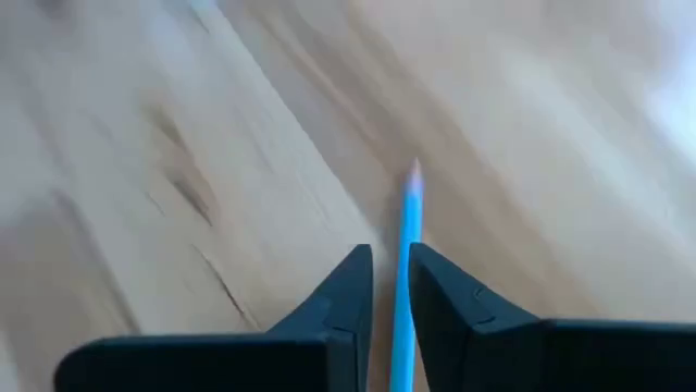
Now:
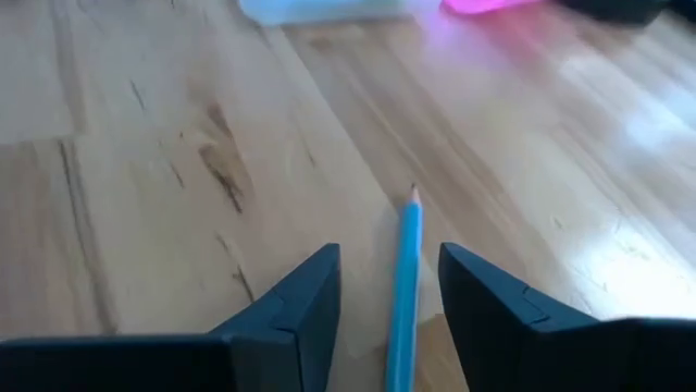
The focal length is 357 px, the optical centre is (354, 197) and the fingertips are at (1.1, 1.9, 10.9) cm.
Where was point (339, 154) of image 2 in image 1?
[289, 146]
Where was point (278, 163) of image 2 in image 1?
[233, 170]
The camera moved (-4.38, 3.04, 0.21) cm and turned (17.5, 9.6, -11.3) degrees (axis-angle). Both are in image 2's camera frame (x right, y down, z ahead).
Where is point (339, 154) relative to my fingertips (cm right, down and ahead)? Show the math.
Match in image 1: (289, 146)
Lens distortion: small
Corrected for the turn = (289, 146) rotated by (-17.5, -9.6, 11.3) degrees = (226, 237)
Shift in x = 226 - 339 = -113 px
Pixels from centre = 226 - 354 = -128 px
Depth = (focal length × move right - pixels from centre × move ahead) / shift = (357 × (-4.38) - (-128) × 0.21) / (-113) = (-1563.66 - (-26.88)) / (-113) = -1536.78 / (-113) = 13.6 cm
Right of the camera = (x - centre x) × depth / focal length = (339 - 354) × 13.6 / 357 = -0.6 cm
Down from the camera = (y - centre y) × depth / focal length = (154 - 197) × 13.6 / 357 = -1.6 cm
Offset = (right, down, depth) - fingertips = (-0.6, -1.6, 13.6) - (1.1, 1.9, 10.9) = (-1.7, -3.5, 2.7) cm
Between the fingers? no
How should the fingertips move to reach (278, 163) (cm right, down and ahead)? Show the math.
Match in image 1: (233, 170)
Lens distortion: small
Corrected for the turn = (233, 170) rotated by (-17.5, -9.6, 11.3) degrees = (157, 250)
Shift in x = 157 - 278 = -121 px
Pixels from centre = 157 - 354 = -197 px
Depth = (focal length × move right - pixels from centre × move ahead) / shift = (357 × (-4.38) - (-197) × 0.21) / (-121) = (-1563.66 - (-41.37)) / (-121) = -1522.29 / (-121) = 12.6 cm
Right of the camera = (x - centre x) × depth / focal length = (278 - 354) × 12.6 / 357 = -2.7 cm
Down from the camera = (y - centre y) × depth / focal length = (163 - 197) × 12.6 / 357 = -1.2 cm
Offset = (right, down, depth) - fingertips = (-2.7, -1.2, 12.6) - (1.1, 1.9, 10.9) = (-3.8, -3.1, 1.7) cm
Between the fingers? no
